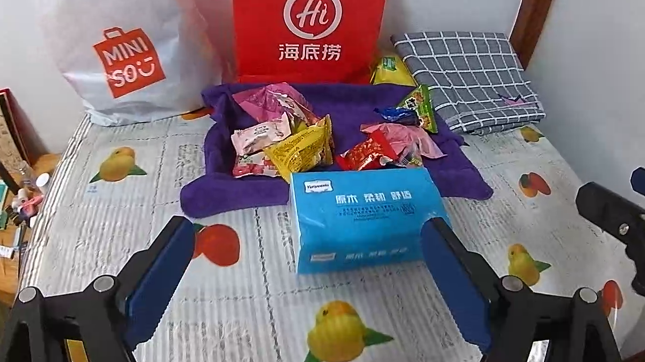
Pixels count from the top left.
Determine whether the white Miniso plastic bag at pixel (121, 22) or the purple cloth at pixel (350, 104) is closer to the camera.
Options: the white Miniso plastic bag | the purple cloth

the white Miniso plastic bag

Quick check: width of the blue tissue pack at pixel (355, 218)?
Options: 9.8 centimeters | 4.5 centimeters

9.8 centimeters

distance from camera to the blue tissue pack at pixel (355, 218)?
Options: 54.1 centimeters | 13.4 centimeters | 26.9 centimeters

26.9 centimeters

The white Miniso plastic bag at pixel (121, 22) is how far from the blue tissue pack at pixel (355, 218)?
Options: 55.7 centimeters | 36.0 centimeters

36.0 centimeters

